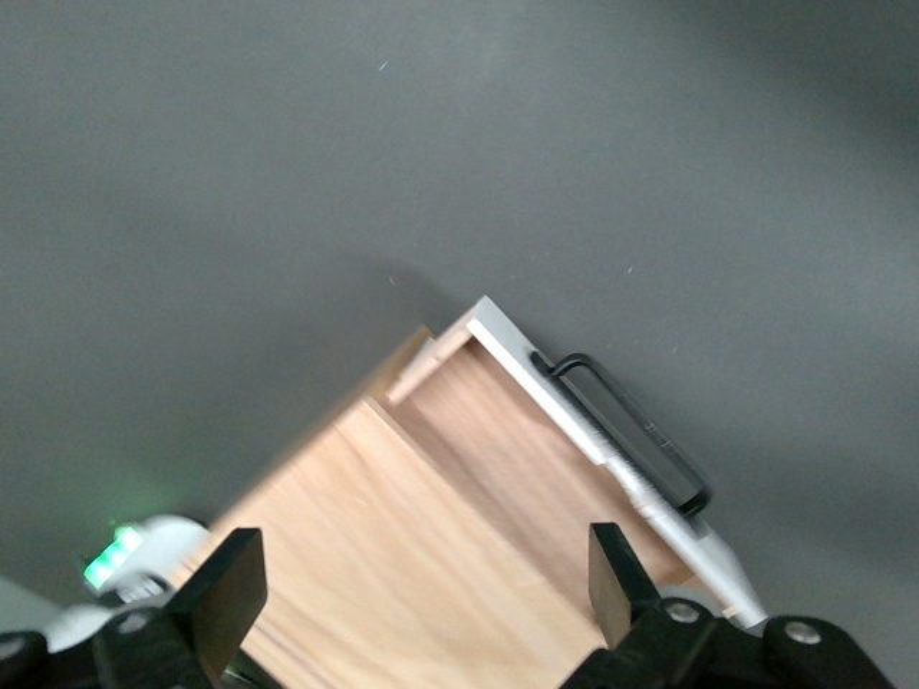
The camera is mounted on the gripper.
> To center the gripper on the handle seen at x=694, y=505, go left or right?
Right
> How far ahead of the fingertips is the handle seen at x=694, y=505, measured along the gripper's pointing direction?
0.276 m
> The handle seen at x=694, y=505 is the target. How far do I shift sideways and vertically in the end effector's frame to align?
0.195 m right, then 0.088 m down
